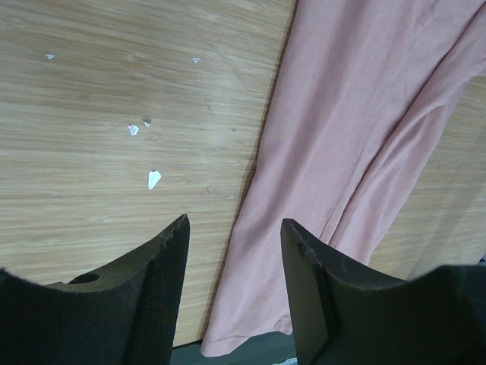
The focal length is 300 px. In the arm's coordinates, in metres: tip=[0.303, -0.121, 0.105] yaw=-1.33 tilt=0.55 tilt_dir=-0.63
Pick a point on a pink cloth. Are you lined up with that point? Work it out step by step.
Pink cloth: at (377, 71)
Where the gripper would land: (184, 150)
Gap right in the picture ≈ 0.170 m
Gap up in the picture ≈ 0.046 m
Picture right, in the arm's axes = (cos(yaw), sin(yaw)) = (cos(-1.33), sin(-1.33)) = (0.238, -0.971)
Picture up, in the arm's axes = (-sin(yaw), cos(yaw)) = (0.971, 0.238)
Move = gap right · picture right + gap up · picture up = 0.170 · (0.238, -0.971) + 0.046 · (0.971, 0.238) = (0.085, -0.154) m
Target = tip + move = (0.303, -0.121) + (0.085, -0.154) = (0.388, -0.275) m
Distance to move = √(0.085² + (-0.154)²) = 0.176 m
Lined up (within 0.02 m)? 0.176 ≥ 0.02, so no
